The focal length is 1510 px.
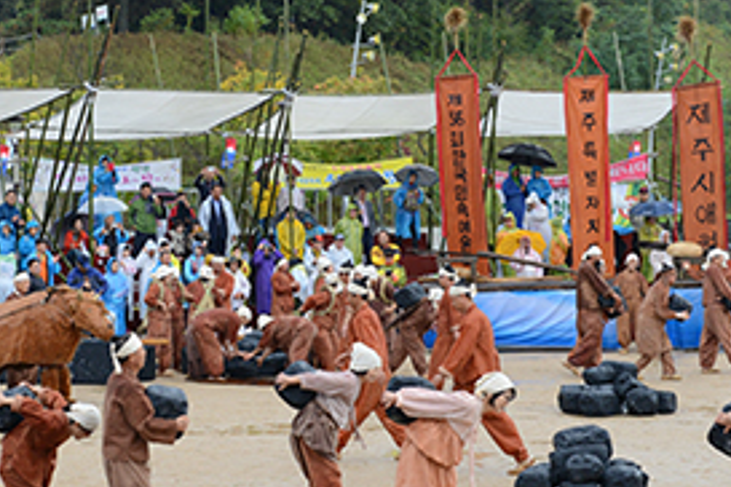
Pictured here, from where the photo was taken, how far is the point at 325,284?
1559cm

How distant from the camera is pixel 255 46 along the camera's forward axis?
40250 millimetres

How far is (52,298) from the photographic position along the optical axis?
15131 mm

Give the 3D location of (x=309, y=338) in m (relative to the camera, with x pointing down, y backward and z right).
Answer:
(0.93, -14.92, -0.56)

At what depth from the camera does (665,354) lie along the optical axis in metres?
18.8

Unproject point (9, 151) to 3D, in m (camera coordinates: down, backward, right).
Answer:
(-1.66, -26.76, -6.39)

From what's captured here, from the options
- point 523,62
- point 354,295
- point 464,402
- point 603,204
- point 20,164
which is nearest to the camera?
point 464,402

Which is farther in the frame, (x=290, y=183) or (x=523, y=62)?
(x=523, y=62)

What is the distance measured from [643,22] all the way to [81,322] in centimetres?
3431

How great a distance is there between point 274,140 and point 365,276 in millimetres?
9471

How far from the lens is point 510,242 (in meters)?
24.9

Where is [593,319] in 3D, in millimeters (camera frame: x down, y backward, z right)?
(971, -19716, 2877)

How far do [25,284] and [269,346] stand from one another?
107 inches

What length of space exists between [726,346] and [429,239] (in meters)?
7.82

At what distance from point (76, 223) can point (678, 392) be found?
981 centimetres

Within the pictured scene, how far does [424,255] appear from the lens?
22.9m

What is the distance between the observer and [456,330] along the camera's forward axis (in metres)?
13.1

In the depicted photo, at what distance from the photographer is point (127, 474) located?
9.31 metres

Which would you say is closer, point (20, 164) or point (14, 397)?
point (14, 397)

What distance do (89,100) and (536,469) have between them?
1246 centimetres

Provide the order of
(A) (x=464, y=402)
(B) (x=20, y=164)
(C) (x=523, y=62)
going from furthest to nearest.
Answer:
1. (C) (x=523, y=62)
2. (B) (x=20, y=164)
3. (A) (x=464, y=402)

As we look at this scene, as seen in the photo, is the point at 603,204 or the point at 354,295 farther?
the point at 603,204

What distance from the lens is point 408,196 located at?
26.2m
